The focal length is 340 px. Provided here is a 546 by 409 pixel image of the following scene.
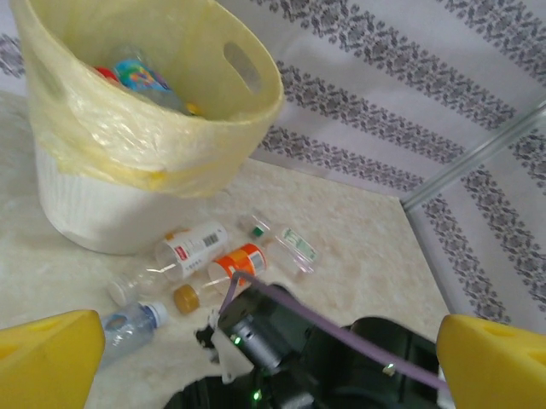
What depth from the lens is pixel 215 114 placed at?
509mm

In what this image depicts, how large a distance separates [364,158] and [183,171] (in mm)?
611

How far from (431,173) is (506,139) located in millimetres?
193

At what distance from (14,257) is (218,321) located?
30.8 centimetres

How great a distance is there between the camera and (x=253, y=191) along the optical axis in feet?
2.36

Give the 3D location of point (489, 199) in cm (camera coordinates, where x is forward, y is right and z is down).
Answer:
(84.2, 56.3, -1.9)

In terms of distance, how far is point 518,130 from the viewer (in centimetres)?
79.9

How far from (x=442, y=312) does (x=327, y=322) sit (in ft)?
2.31

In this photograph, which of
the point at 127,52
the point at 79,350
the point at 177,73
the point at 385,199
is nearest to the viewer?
the point at 79,350

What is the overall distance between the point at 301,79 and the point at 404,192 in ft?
1.82

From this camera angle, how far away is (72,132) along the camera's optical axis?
0.29 meters

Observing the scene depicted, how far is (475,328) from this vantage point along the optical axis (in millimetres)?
80

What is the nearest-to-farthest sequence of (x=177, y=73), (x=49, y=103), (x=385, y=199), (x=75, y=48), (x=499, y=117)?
(x=49, y=103)
(x=75, y=48)
(x=177, y=73)
(x=499, y=117)
(x=385, y=199)

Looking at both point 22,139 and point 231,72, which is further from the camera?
point 22,139

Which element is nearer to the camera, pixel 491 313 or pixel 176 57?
pixel 176 57

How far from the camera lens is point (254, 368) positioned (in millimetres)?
291

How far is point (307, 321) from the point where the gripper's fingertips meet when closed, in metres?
0.20

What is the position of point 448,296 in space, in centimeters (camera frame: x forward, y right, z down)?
(87.7, 47.7, 23.4)

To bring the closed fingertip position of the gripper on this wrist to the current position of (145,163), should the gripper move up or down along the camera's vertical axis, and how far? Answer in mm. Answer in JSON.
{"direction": "up", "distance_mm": 75}

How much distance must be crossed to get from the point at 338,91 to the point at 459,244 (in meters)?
0.55

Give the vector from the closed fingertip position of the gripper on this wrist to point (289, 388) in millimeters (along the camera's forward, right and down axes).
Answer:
(193, 18, 121)

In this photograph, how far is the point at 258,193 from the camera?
724 millimetres

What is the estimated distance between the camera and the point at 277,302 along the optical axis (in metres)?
0.27

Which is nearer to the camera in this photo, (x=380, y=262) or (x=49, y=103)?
(x=49, y=103)

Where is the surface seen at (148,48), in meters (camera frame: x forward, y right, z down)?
(0.475, -0.170, -0.226)

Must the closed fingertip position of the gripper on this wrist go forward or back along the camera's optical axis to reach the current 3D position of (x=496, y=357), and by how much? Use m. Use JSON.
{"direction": "back", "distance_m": 0.022}

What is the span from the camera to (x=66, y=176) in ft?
1.15
